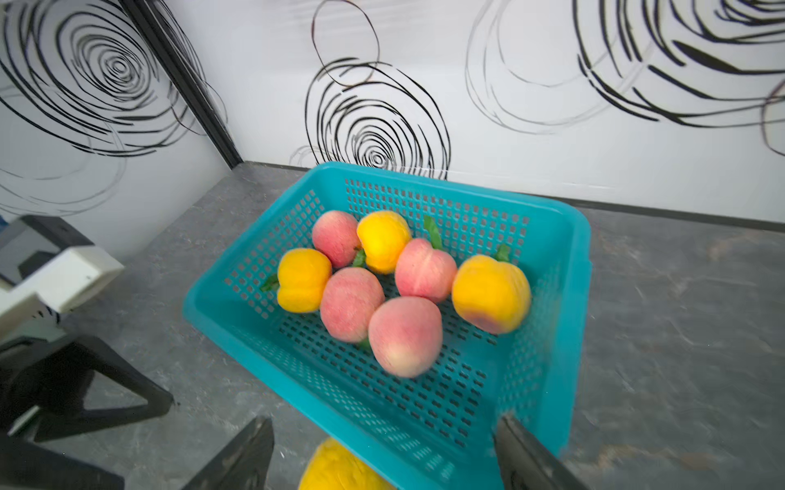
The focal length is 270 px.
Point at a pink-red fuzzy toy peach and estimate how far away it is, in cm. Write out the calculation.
Pixel: (404, 329)
Opposite edges: (368, 337), (442, 337)
Size in the image = 442 − 368 = 74 px
Physical size ≈ 7.2 cm
Distance = focal length × physical size ÷ size in the image = 270 × 7.2 ÷ 74 = 26.3 cm
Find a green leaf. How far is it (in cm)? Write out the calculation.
Pixel: (429, 221)
Opposite edges: (425, 215), (440, 250)
Size in the image = √((440 − 425)² + (250 − 215)²) = 38 px
Physical size ≈ 4.1 cm
Distance = focal length × physical size ÷ size in the image = 270 × 4.1 ÷ 38 = 29.1 cm
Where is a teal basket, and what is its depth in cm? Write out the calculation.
Pixel: (418, 426)
Opposite edges: (188, 293), (579, 362)
Size in the image = √((579 − 188)² + (362 − 293)²) = 397 px
Physical size ≈ 35.9 cm
Distance = focal length × physical size ÷ size in the image = 270 × 35.9 ÷ 397 = 24.4 cm
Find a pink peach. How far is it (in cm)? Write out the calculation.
Pixel: (336, 240)
Opposite edges: (319, 217), (355, 254)
Size in the image = √((355 − 319)² + (254 − 217)²) = 52 px
Physical size ≈ 6.7 cm
Distance = focal length × physical size ÷ size in the image = 270 × 6.7 ÷ 52 = 34.8 cm
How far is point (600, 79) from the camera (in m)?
0.337
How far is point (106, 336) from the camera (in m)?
0.425
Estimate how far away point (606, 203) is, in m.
0.420
